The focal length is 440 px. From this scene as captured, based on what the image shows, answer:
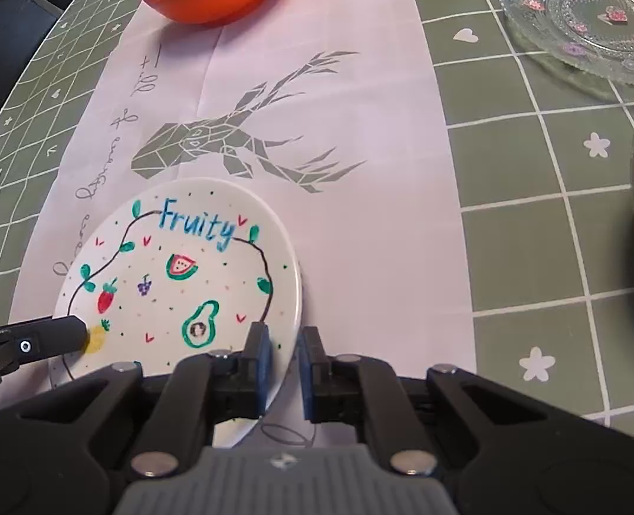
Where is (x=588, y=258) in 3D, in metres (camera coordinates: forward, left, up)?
(0.157, -0.111, -0.002)

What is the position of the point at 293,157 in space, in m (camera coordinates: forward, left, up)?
(0.231, 0.012, 0.053)

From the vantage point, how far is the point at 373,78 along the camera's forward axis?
0.237 metres

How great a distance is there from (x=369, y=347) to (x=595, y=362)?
91 mm

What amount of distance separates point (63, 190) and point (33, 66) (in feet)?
1.083

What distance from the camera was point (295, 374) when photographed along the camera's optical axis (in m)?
0.162

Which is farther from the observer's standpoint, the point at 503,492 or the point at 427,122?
the point at 427,122

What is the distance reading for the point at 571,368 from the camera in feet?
0.465

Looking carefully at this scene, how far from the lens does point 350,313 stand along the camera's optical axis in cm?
18.2

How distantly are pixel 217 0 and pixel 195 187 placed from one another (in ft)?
0.575

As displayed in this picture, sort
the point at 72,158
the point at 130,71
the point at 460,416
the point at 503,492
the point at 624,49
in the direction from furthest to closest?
the point at 130,71
the point at 72,158
the point at 624,49
the point at 460,416
the point at 503,492

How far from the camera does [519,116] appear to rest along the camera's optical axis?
0.195 metres

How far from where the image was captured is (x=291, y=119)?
24.4cm

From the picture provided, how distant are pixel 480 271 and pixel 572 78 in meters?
0.124

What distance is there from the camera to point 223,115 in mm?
269

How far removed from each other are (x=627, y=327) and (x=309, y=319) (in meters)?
0.133

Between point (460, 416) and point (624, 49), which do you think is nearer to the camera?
point (460, 416)

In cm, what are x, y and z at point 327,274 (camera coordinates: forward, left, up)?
(19.4, -0.5, -0.7)

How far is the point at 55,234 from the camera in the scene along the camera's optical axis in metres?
0.278

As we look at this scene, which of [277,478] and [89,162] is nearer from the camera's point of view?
[277,478]

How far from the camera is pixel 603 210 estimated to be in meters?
0.162

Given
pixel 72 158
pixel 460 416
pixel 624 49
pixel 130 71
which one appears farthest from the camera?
pixel 130 71

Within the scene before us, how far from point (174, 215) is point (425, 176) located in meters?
0.122
